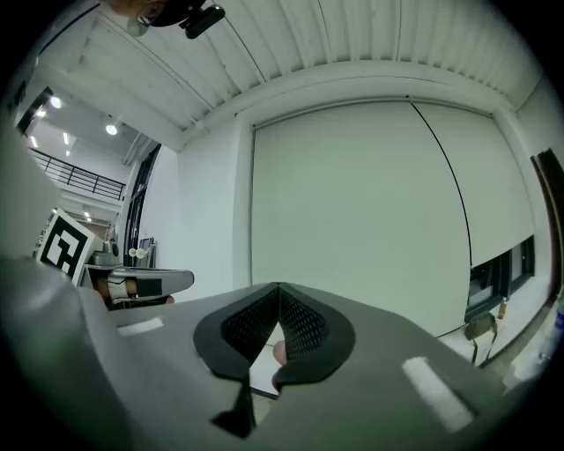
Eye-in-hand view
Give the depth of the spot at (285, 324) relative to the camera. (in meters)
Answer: 0.085 meters.
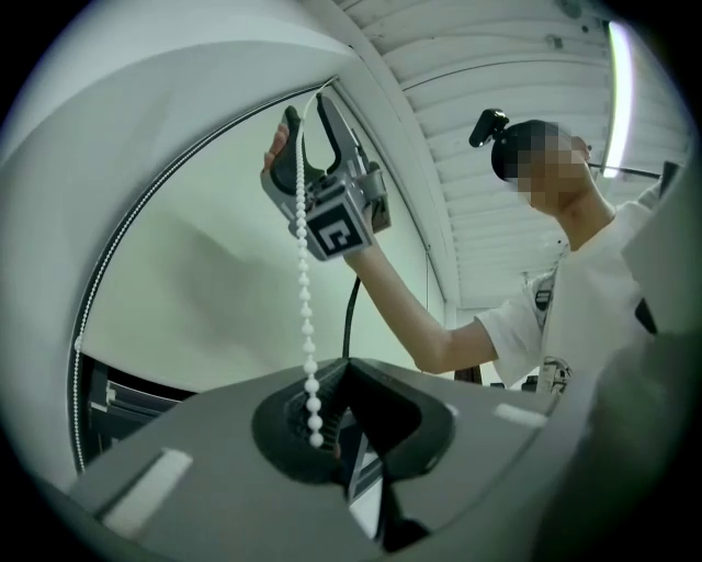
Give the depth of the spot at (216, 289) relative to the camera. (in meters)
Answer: 0.217 meters.
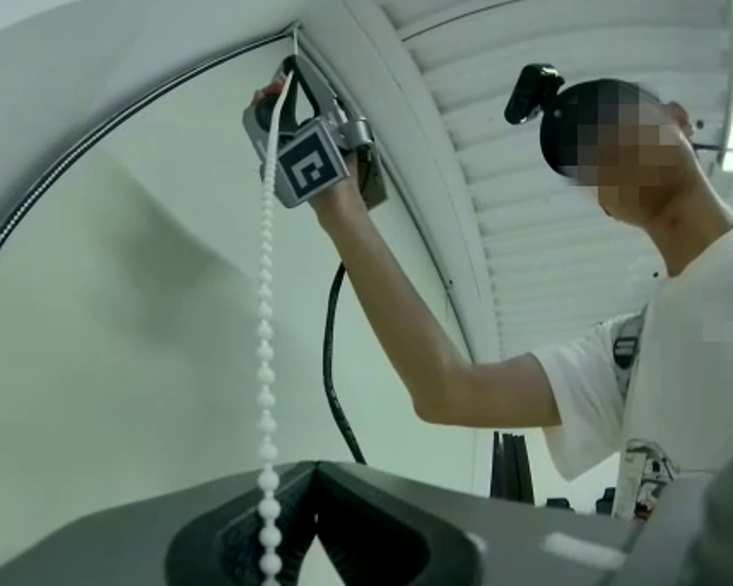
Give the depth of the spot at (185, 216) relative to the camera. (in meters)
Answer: 0.285 meters.
